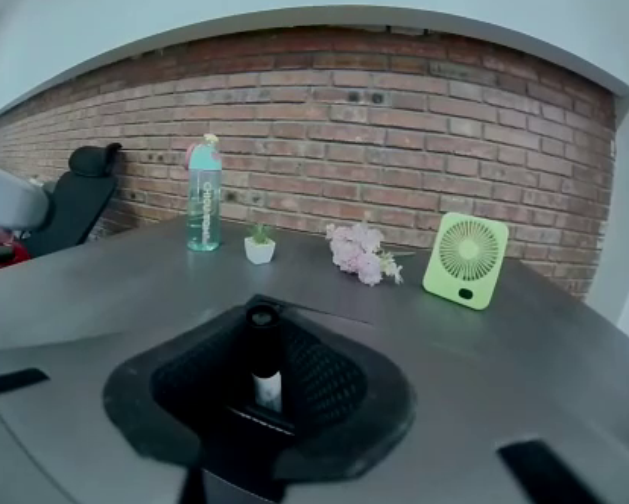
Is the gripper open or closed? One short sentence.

The gripper looks open, with its dark fingertips wide apart.

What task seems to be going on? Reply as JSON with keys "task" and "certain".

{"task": "putting a dark cylindrical item into a black container on the table, or taking it out", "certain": false}

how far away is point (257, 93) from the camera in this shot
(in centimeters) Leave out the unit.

62.0

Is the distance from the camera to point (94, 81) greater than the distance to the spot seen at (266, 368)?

Yes.

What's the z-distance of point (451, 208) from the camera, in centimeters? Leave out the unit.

68.1

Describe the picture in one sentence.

A dark tabletop in front of a brick wall holds a teal water bottle, a small potted plant, pink flowers, a light green fan and a black container with a dark cylindrical item in it.

